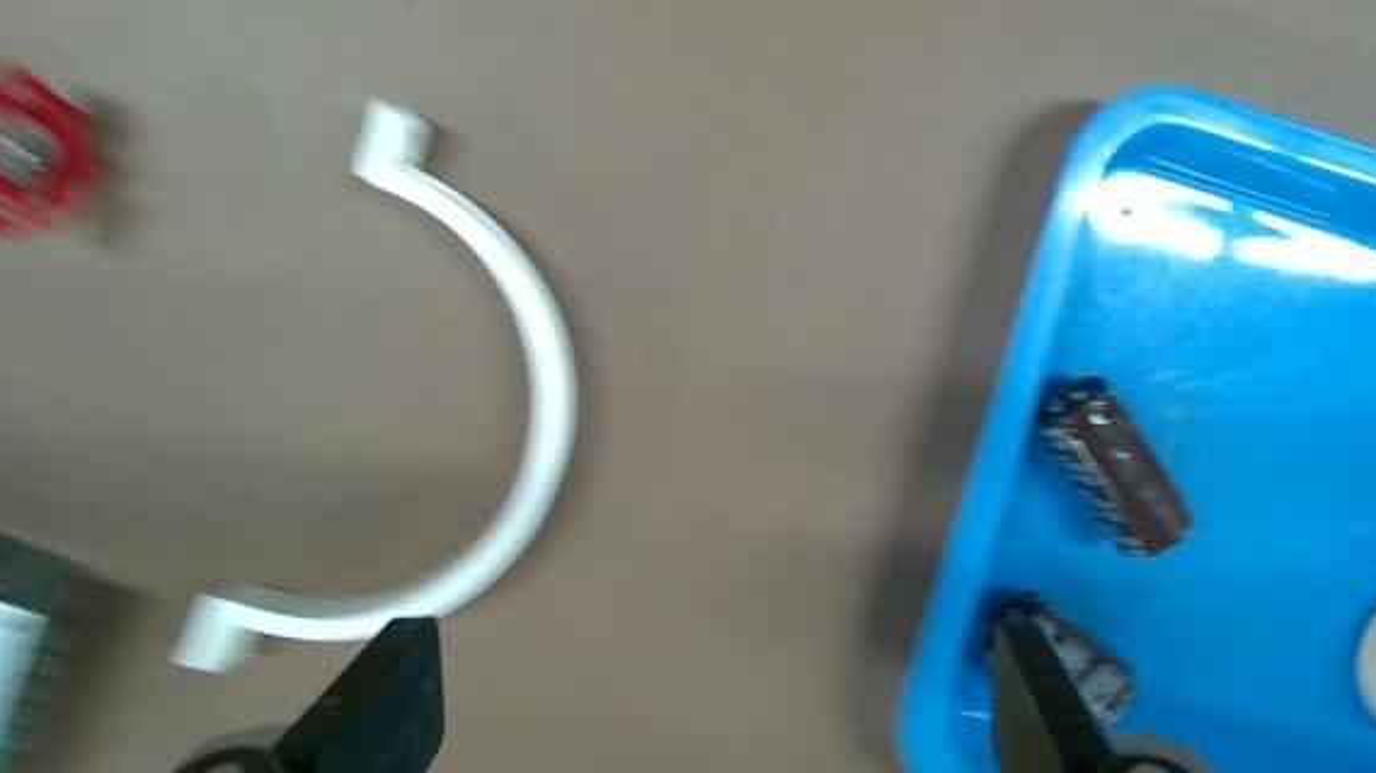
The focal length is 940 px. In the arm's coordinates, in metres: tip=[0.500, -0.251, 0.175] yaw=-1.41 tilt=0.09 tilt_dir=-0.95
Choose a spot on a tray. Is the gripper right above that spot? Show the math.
Tray: pixel (1253, 335)
Where the gripper would land: (707, 467)
Error right in the picture: about 0.206 m
Error up in the picture: about 0.042 m
Picture right, in the arm's axes = (cos(yaw), sin(yaw)) = (cos(-1.41), sin(-1.41)) = (0.160, -0.987)
Picture up, in the arm's axes = (-sin(yaw), cos(yaw)) = (0.987, 0.160)
Move = error right * picture right + error up * picture up = 0.206 * (0.160, -0.987) + 0.042 * (0.987, 0.160) = (0.074, -0.197) m
Goal = tip + move = (0.500, -0.251) + (0.074, -0.197) = (0.574, -0.448) m
Length of the move = sqrt(0.074^2 + (-0.197)^2) = 0.210 m
Lined up (within 0.02 m)? 0.210 >= 0.02, so no
